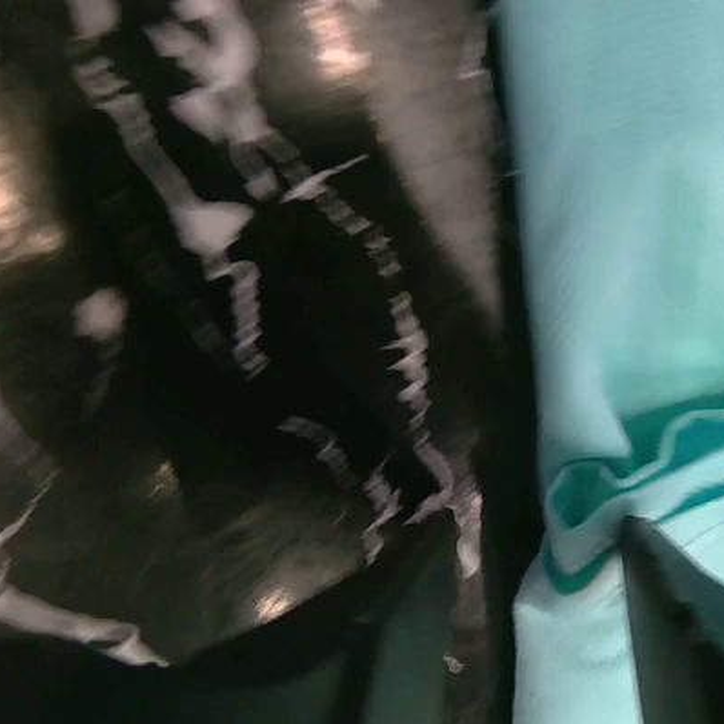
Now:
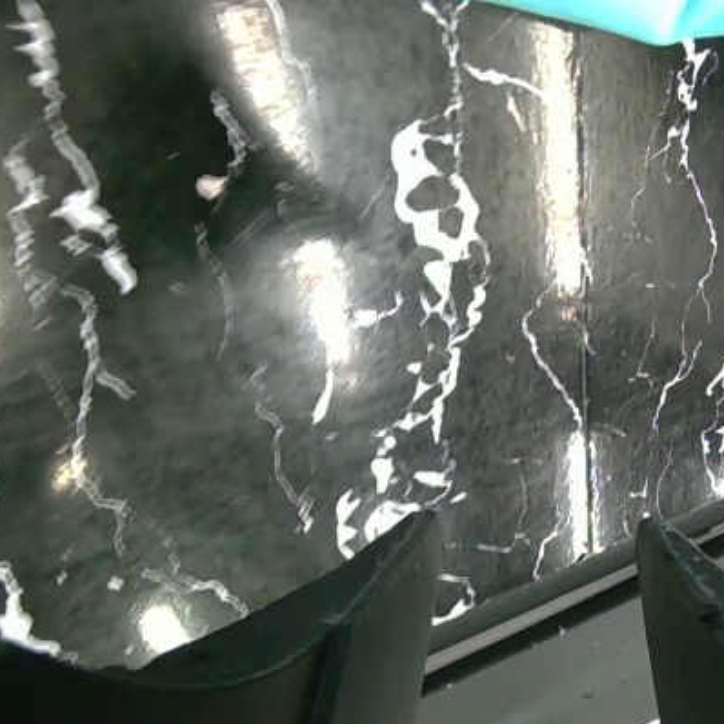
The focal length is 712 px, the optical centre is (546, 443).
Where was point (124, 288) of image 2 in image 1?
[468, 571]
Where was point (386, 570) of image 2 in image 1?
on the gripper
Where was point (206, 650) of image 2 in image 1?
on the gripper
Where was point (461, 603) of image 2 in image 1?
out of view
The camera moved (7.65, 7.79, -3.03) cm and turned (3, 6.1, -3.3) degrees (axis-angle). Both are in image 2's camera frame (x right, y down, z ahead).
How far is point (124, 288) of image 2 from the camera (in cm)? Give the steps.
Same point in image 1: (468, 571)
Lens distortion: small
Corrected for the turn = (468, 571) rotated by (-3, -6.1, 3.3) degrees = (380, 606)
Shift in y = 606 − 288 = 318 px
Pixels from centre = 606 − 443 = 163 px
Depth = (focal length × move down − pixels from centre × move ahead) / shift = (712 × 7.79 − 163 × (-3.03)) / 318 = (5546.48 − (-493.89)) / 318 = 6040.37 / 318 = 19.0 cm
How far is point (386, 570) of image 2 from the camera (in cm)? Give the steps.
Same point in image 1: it moves with the camera, so can't triangulate
Depth by eye ≈ 11.0 cm
